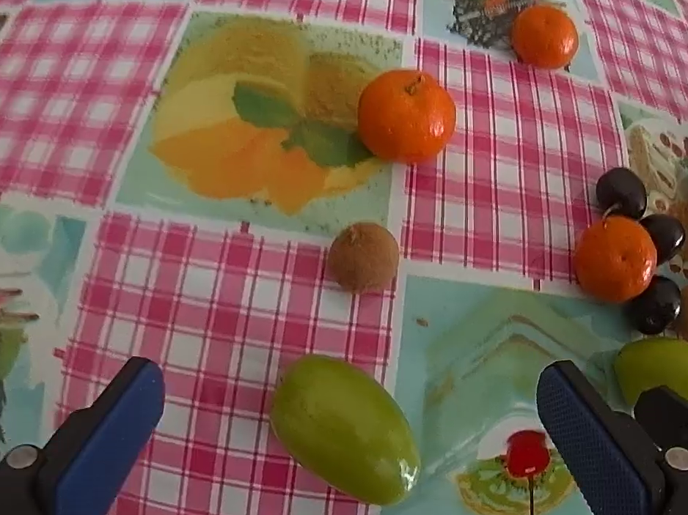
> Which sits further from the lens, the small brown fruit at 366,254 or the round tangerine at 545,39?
round tangerine
